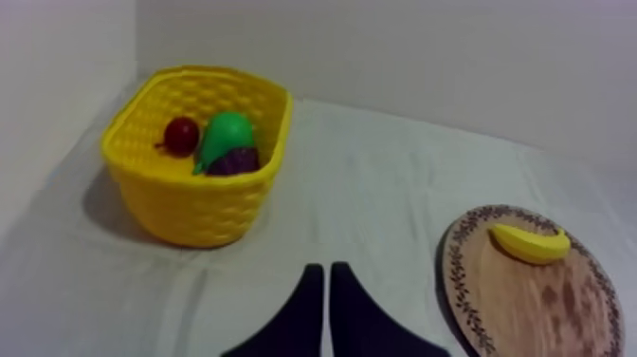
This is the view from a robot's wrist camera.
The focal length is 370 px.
depth from camera for the basket
In cm, please. Leave out the unit.
30
Where in the image can you see the red fruit?
(180, 134)
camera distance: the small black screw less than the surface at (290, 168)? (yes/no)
Not found
Point to the pear, then give the depth in cm.
(225, 139), 43 cm
Locate the banana and estimate the distance from the camera (cm).
(529, 242), 41 cm
